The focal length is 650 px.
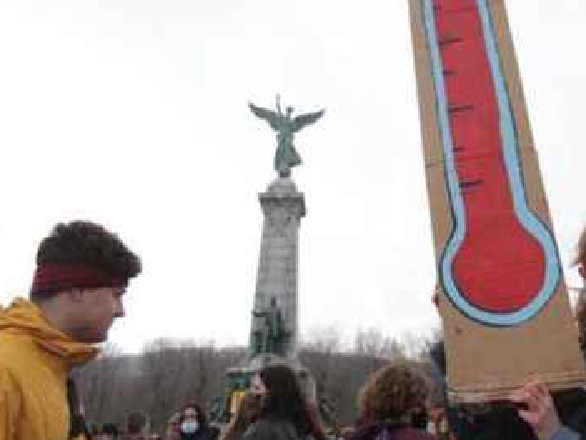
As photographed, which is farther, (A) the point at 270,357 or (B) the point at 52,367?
(A) the point at 270,357

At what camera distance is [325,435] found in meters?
4.33

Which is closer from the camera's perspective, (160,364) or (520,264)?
(520,264)

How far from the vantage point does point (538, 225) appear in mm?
2415

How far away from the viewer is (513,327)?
87.4 inches

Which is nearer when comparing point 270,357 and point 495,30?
point 495,30

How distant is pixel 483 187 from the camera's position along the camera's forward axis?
2499 mm

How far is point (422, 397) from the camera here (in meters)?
3.73

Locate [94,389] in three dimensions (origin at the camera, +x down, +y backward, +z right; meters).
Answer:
(16.11, -64.41, -18.79)

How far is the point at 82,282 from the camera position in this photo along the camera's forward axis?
216 centimetres

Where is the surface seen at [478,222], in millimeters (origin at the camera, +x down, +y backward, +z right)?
(9, -2471, 725)

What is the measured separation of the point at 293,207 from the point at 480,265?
81.1ft

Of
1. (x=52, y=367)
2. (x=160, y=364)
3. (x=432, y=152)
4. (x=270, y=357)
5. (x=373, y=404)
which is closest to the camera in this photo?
(x=52, y=367)

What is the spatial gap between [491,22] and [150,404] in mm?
64170

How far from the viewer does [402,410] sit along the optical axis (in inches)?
143

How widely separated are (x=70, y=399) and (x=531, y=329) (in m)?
1.56

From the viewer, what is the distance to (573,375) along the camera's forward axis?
2.06 meters

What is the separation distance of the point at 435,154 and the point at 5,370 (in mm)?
1700

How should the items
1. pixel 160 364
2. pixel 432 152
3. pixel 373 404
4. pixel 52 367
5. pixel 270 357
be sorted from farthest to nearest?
1. pixel 160 364
2. pixel 270 357
3. pixel 373 404
4. pixel 432 152
5. pixel 52 367

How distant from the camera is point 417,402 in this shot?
3.69 meters

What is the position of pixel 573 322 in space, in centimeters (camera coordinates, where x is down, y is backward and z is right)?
(35, -215, 96)

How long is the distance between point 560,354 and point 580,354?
6 cm

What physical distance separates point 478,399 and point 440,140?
1.04 meters
